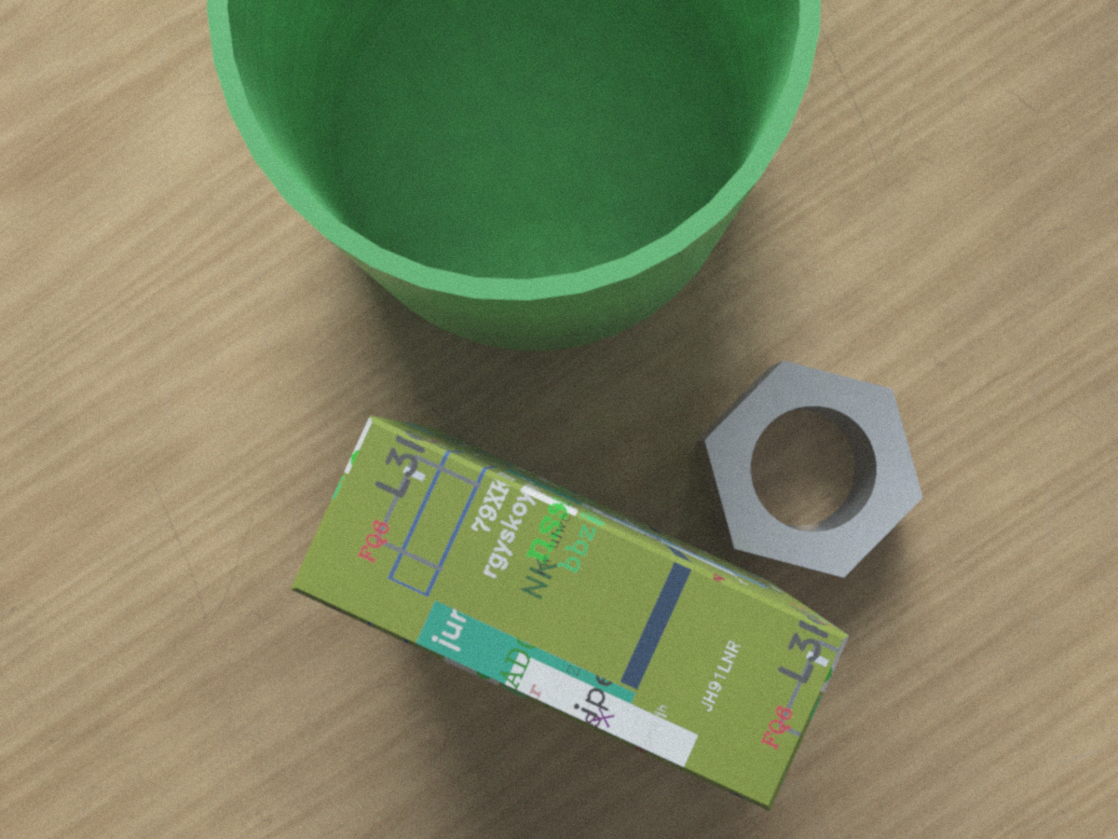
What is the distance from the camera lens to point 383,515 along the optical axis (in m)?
0.194

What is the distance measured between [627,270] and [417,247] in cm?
10.0

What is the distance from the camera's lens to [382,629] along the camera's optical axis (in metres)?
0.194

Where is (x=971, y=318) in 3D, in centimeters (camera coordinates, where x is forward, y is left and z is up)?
(27.9, -8.8, 2.2)

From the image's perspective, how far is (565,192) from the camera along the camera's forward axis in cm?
27.6

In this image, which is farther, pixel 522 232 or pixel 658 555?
pixel 522 232

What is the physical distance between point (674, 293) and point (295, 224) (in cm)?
8.3

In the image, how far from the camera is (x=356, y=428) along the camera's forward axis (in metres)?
0.280

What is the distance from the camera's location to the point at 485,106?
27.7cm

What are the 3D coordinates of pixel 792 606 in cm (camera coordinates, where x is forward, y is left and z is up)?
(20.4, -3.6, -2.9)

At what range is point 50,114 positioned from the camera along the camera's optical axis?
0.283 meters

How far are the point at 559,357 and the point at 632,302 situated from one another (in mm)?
56

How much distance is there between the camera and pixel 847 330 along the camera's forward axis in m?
0.279

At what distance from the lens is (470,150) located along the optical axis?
0.909 ft

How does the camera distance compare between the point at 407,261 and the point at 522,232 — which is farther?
the point at 522,232

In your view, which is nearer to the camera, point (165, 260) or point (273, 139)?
point (273, 139)

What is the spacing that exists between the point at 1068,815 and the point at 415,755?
139 mm
